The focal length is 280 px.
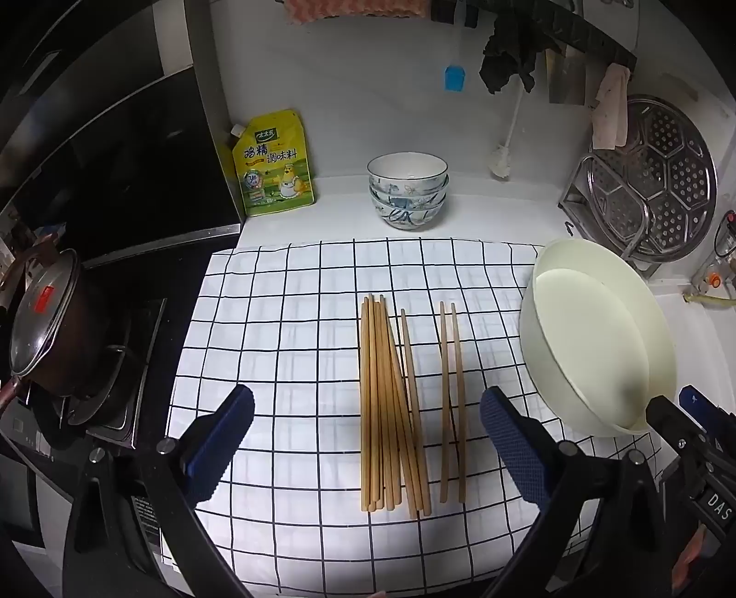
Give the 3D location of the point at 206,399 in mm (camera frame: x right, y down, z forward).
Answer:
(-185, 104, 273)

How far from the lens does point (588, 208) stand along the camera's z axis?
47.2 centimetres

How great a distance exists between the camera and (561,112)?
333 mm

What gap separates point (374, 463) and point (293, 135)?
47.0cm

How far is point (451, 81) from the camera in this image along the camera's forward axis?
0.908ft

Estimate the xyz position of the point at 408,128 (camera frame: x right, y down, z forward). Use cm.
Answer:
(6.9, -30.1, 39.7)

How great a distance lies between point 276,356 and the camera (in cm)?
31.2

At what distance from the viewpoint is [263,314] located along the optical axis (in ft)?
1.121

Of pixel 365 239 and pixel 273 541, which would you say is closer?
pixel 273 541

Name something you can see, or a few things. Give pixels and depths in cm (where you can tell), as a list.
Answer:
- perforated steamer tray [663,179]
- lidded pot [41,317]
- basin [599,341]: 29.4 cm
- white checked cloth [285,323]: 33.6 cm
- yellow seasoning pouch [273,166]: 41.0 cm

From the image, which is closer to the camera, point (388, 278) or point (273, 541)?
point (273, 541)

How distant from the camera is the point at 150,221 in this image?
390 mm

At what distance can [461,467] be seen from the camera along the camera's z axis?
24.1cm

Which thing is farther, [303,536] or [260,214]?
[260,214]

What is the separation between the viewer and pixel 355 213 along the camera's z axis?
0.459 meters

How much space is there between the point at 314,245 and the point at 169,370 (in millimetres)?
267

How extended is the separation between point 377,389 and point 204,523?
0.825 ft

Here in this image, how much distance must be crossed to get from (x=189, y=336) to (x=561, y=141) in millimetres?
726
